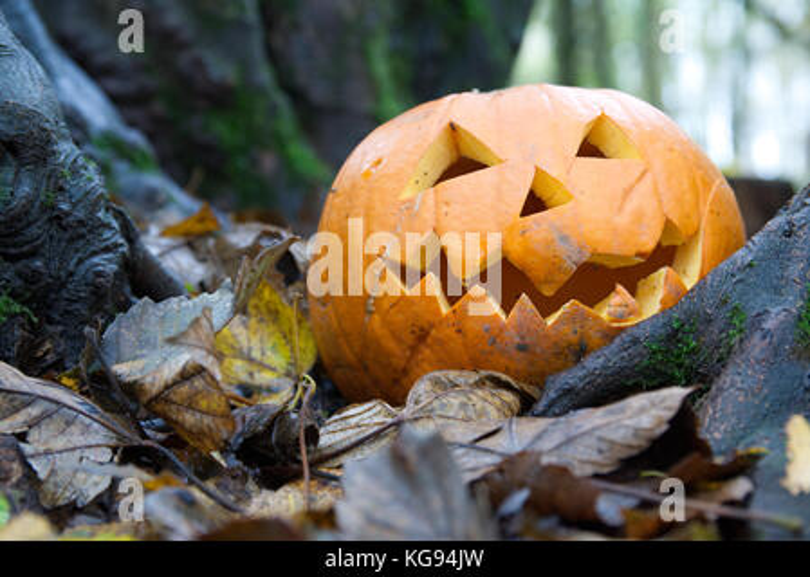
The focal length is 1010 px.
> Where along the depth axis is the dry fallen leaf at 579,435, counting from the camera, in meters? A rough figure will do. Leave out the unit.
0.47
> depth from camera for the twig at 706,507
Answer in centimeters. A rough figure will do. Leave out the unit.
43
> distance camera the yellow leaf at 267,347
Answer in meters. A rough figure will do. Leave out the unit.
0.65
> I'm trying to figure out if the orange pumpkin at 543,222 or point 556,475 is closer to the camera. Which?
point 556,475
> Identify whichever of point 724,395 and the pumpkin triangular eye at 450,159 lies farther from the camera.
pumpkin triangular eye at 450,159
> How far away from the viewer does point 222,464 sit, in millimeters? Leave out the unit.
512
